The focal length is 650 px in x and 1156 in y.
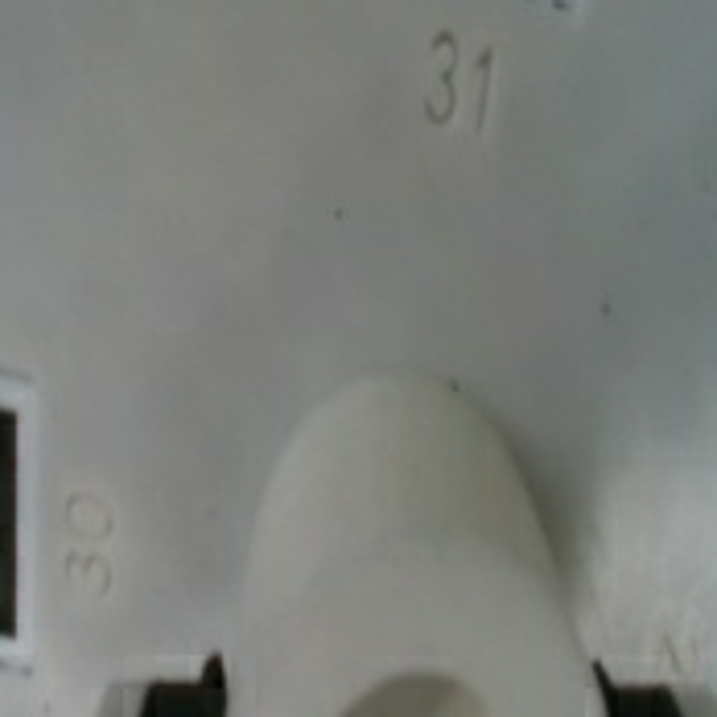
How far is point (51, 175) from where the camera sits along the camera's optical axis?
0.273 ft

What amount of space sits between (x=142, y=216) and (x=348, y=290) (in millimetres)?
27

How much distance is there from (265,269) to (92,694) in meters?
0.047

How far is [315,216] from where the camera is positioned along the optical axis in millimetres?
85

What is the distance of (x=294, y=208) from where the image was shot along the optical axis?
8.4 cm

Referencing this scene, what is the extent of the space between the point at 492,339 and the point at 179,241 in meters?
0.042

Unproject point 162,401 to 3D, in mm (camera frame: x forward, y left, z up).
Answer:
(89, 27, -3)

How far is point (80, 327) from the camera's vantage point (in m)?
0.087

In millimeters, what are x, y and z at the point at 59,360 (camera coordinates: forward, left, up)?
(88, 40, 0)

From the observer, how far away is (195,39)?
0.263 ft

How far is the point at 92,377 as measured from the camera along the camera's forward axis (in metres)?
0.089

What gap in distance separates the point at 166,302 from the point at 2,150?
0.022 metres

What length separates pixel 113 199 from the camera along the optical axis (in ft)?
0.275

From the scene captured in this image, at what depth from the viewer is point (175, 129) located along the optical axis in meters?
0.082

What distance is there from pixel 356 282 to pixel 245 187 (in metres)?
0.016

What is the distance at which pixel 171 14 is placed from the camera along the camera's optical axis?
80 millimetres

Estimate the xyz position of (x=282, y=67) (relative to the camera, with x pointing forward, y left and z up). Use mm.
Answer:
(81, 9, 20)

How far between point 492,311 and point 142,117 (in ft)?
0.155
